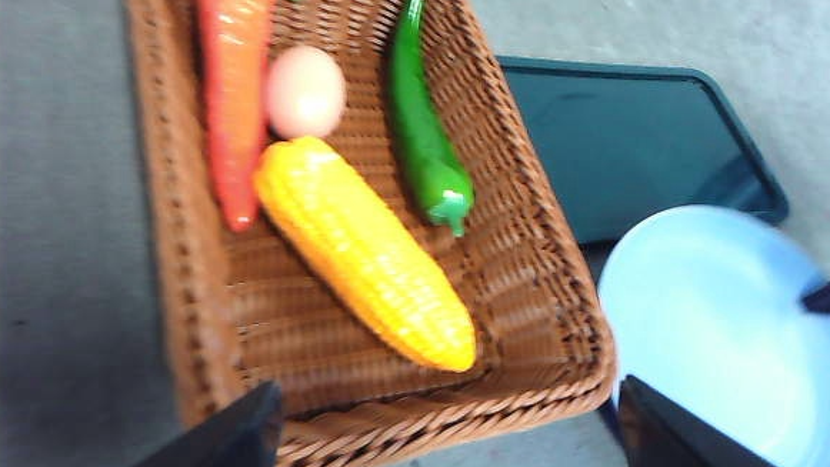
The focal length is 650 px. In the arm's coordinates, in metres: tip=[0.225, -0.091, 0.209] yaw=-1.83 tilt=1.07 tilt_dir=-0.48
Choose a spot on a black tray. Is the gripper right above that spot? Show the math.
Black tray: at (627, 140)
Going straight down, the gripper lands: below the image
Error right in the image ≈ 0.217 m
Error up in the image ≈ 0.326 m
Image right, in the arm's axes = (cos(yaw), sin(yaw)) = (cos(-1.83), sin(-1.83)) = (-0.256, -0.967)
Image up, in the arm's axes = (-sin(yaw), cos(yaw)) = (0.967, -0.256)
Move = error right × image right + error up × image up = 0.217 × (-0.256, -0.967) + 0.326 × (0.967, -0.256) = (0.260, -0.293) m
Goal = tip + move = (0.225, -0.091) + (0.260, -0.293) = (0.485, -0.384) m
Length of the move = √(0.260² + (-0.293)²) = 0.392 m
Lined up (within 0.02 m)? 0.392 ≥ 0.02, so no
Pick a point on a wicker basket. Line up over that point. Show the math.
Wicker basket: at (200, 342)
Going straight down, the gripper lands: below the image
Error right in the image ≈ -0.052 m
Error up in the image ≈ 0.065 m
Image right, in the arm's axes = (cos(yaw), sin(yaw)) = (cos(-1.83), sin(-1.83)) = (-0.256, -0.967)
Image up, in the arm's axes = (-sin(yaw), cos(yaw)) = (0.967, -0.256)
Move = error right × image right + error up × image up = -0.052 × (-0.256, -0.967) + 0.065 × (0.967, -0.256) = (0.076, 0.034) m
Goal = tip + move = (0.225, -0.091) + (0.076, 0.034) = (0.301, -0.057) m
Length of the move = √(0.076² + 0.034²) = 0.083 m
Lined up before the move (within 0.02 m)? 0.083 ≥ 0.02, so no
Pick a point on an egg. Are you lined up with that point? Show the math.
Egg: at (306, 92)
Going straight down, the gripper lands: below the image
Error right in the image ≈ -0.034 m
Error up in the image ≈ 0.221 m
Image right, in the arm's axes = (cos(yaw), sin(yaw)) = (cos(-1.83), sin(-1.83)) = (-0.256, -0.967)
Image up, in the arm's axes = (-sin(yaw), cos(yaw)) = (0.967, -0.256)
Move = error right × image right + error up × image up = -0.034 × (-0.256, -0.967) + 0.221 × (0.967, -0.256) = (0.222, -0.024) m
Goal = tip + move = (0.225, -0.091) + (0.222, -0.024) = (0.447, -0.115) m
Length of the move = √(0.222² + (-0.024)²) = 0.223 m
Lined up (within 0.02 m)? 0.223 ≥ 0.02, so no
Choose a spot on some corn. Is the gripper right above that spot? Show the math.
Corn: at (363, 253)
Going straight down, the gripper lands: below the image
Error right in the image ≈ 0.005 m
Error up in the image ≈ 0.125 m
Image right, in the arm's axes = (cos(yaw), sin(yaw)) = (cos(-1.83), sin(-1.83)) = (-0.256, -0.967)
Image up, in the arm's axes = (-sin(yaw), cos(yaw)) = (0.967, -0.256)
Move = error right × image right + error up × image up = 0.005 × (-0.256, -0.967) + 0.125 × (0.967, -0.256) = (0.120, -0.037) m
Goal = tip + move = (0.225, -0.091) + (0.120, -0.037) = (0.345, -0.128) m
Length of the move = √(0.120² + (-0.037)²) = 0.126 m
Lined up (within 0.02 m)? 0.126 ≥ 0.02, so no
